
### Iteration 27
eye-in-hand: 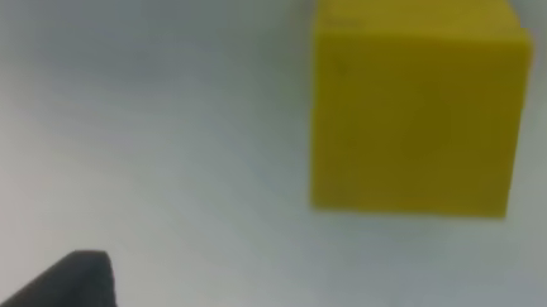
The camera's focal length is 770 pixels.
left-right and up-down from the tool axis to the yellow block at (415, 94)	right 0.6cm; up 2.3cm

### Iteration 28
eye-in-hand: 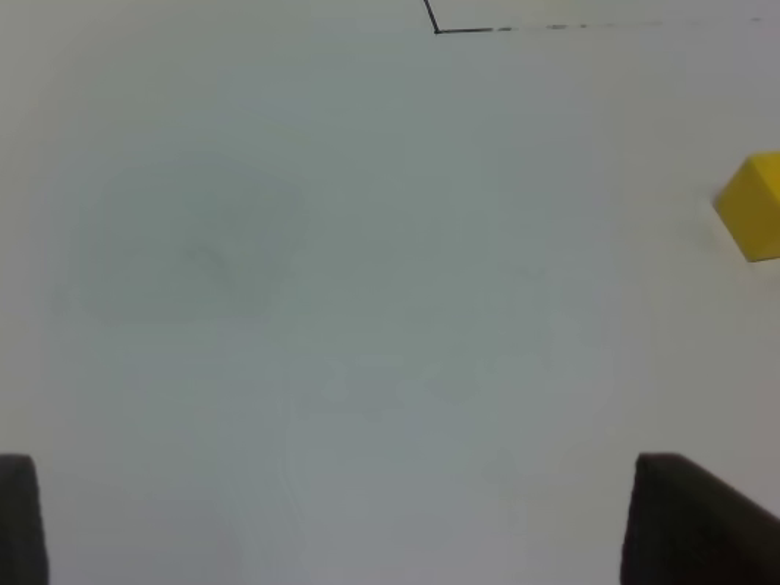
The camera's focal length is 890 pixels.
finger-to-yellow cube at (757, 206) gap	37.3cm
